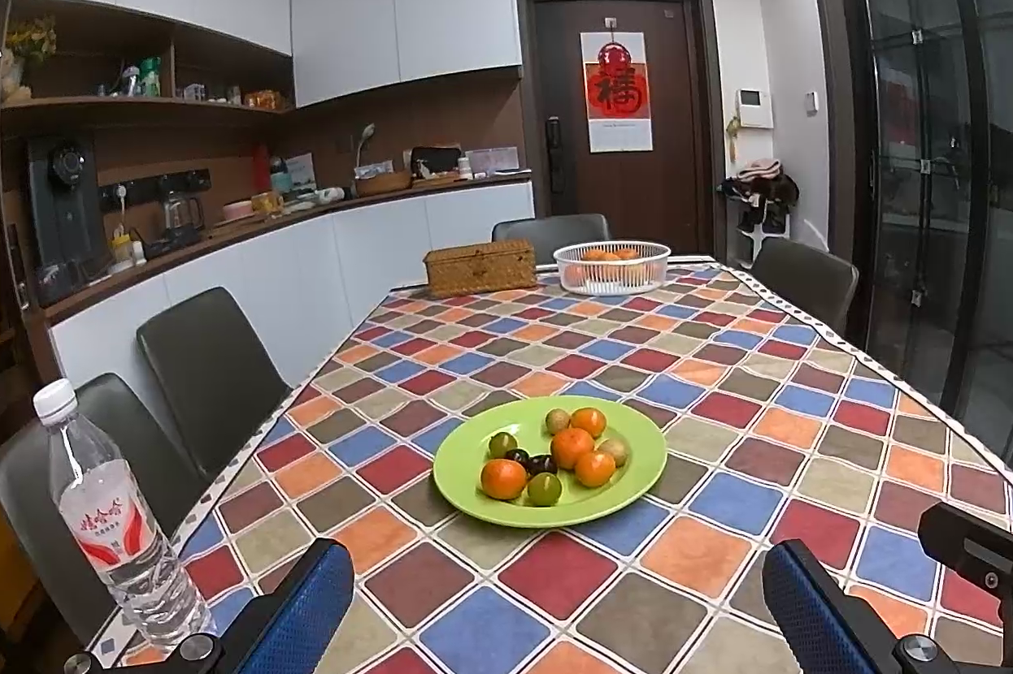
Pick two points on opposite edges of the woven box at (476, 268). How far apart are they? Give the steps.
Actual size: about 24.7 cm
Edge pixels: (427, 274), (534, 262)
Size in the image = sqrt((534 - 427)^2 + (274 - 262)^2) = 108 px
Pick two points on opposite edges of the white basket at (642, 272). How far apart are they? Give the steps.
Actual size: about 23.0 cm
Edge pixels: (558, 267), (666, 267)
Size in the image = 666 - 558 = 108 px
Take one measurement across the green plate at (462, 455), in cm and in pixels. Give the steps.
Actual size: about 21.7 cm
Edge pixels: (434, 473), (666, 451)
Size in the image = sqrt((666 - 434)^2 + (473 - 451)^2) = 233 px
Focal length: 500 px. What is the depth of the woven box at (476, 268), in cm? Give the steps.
Distance = focal length * actual size / size in the image = 500 * 24.7 / 108 = 114.4 cm
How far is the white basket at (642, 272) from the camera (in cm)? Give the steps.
Distance = focal length * actual size / size in the image = 500 * 23.0 / 108 = 106.5 cm
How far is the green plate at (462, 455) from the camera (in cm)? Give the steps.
Distance = focal length * actual size / size in the image = 500 * 21.7 / 233 = 46.6 cm
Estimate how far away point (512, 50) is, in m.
1.697
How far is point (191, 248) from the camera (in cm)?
101.4
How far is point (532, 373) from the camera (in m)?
0.692
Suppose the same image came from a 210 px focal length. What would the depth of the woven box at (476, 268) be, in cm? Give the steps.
Distance = focal length * actual size / size in the image = 210 * 24.7 / 108 = 48.0 cm
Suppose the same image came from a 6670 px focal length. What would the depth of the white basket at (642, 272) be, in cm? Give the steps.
Distance = focal length * actual size / size in the image = 6670 * 23.0 / 108 = 1420.5 cm
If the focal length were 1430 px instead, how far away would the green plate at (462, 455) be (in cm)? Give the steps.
Distance = focal length * actual size / size in the image = 1430 * 21.7 / 233 = 133.2 cm
